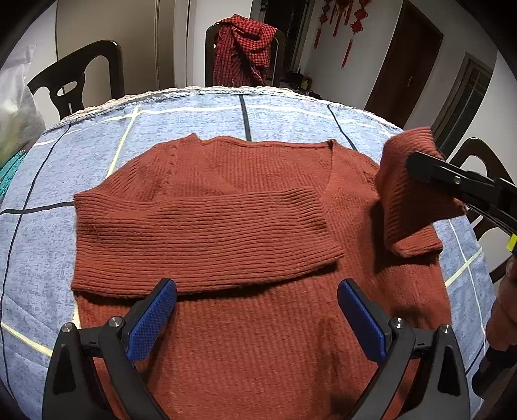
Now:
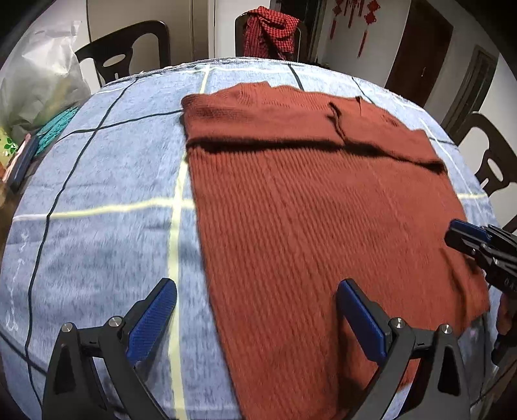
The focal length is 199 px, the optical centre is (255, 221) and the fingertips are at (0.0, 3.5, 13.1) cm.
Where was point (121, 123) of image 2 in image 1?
[39, 210]
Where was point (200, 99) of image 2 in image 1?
[85, 203]
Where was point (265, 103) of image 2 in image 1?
[176, 188]
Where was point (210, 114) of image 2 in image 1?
[94, 232]
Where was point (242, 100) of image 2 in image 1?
[145, 187]
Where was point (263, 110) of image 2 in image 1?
[163, 213]
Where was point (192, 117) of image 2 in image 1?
[79, 234]
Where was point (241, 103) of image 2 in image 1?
[142, 194]
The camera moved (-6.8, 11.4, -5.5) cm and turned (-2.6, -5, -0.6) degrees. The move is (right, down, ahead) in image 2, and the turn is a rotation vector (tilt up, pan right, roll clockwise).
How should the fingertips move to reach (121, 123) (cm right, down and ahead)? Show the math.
In image 1: (39, 210)
Lens distortion: too large to triangulate
Depth ≈ 20.6 cm
Right of the camera ≈ -18.6 cm
Down from the camera ≈ -13.7 cm
From the fingertips = (right, down, depth) − fingertips = (-18.6, -13.7, 20.6) − (0.0, 3.5, 13.1) = (-18.6, -17.2, 7.5) cm
Is that point where the fingertips would close? no
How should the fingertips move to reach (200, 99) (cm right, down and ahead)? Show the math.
In image 1: (85, 203)
Lens distortion: too large to triangulate
Depth ≈ 18.5 cm
Right of the camera ≈ -6.1 cm
Down from the camera ≈ -13.6 cm
From the fingertips = (right, down, depth) − fingertips = (-6.1, -13.6, 18.5) − (0.0, 3.5, 13.1) = (-6.1, -17.1, 5.4) cm
Is that point where the fingertips would close? no
